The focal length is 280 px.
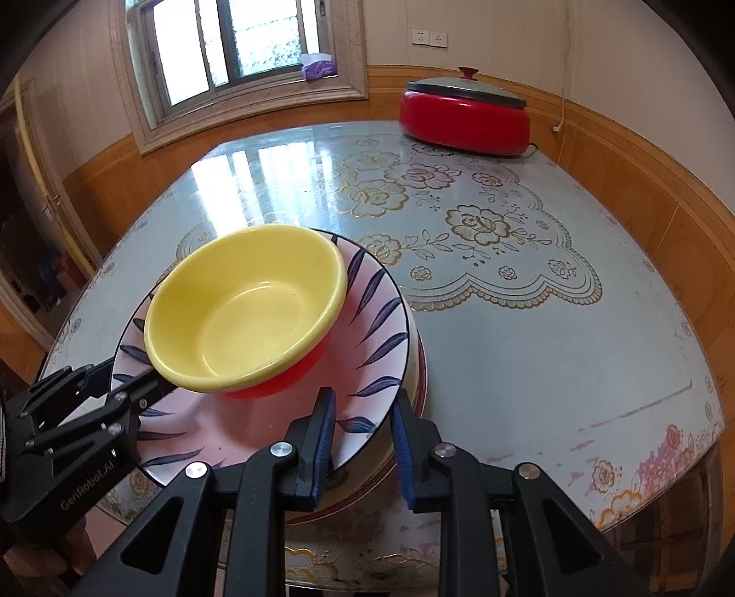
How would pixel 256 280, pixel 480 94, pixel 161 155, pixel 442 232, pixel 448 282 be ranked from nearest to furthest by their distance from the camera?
pixel 256 280 → pixel 448 282 → pixel 442 232 → pixel 480 94 → pixel 161 155

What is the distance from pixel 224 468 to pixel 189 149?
1.740m

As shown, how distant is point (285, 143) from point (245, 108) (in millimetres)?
896

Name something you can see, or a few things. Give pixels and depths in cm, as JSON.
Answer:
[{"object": "red lidded electric pot", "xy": [464, 115], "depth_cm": 40.8}]

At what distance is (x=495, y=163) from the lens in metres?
0.435

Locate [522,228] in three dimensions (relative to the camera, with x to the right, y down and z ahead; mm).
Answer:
(203, -114, 299)

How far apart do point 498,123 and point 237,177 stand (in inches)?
19.87

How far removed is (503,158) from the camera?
455 mm

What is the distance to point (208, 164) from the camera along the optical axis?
0.531 meters

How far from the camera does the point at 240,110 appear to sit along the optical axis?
3.384 ft

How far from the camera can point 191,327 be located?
11.6 cm

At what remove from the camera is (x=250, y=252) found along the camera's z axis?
0.428 feet

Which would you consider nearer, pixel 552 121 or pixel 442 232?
pixel 442 232

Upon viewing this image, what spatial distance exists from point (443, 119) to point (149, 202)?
185.1 centimetres

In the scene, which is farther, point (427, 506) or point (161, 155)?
point (161, 155)

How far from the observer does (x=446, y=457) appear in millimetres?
68

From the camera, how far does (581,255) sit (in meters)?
0.272

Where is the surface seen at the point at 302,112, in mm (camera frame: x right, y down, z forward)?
(-290, -1010, 1081)
